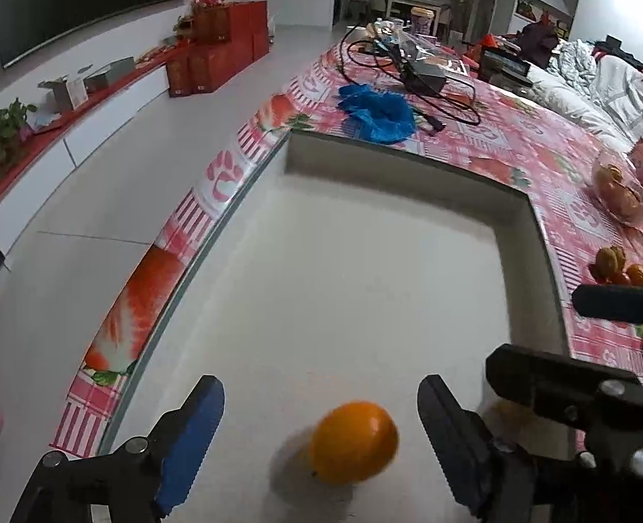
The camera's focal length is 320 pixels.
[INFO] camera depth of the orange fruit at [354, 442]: 101 mm.
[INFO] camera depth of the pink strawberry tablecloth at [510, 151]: 347 mm.
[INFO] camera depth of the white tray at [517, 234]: 228 mm.
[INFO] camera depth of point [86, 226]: 985 mm.
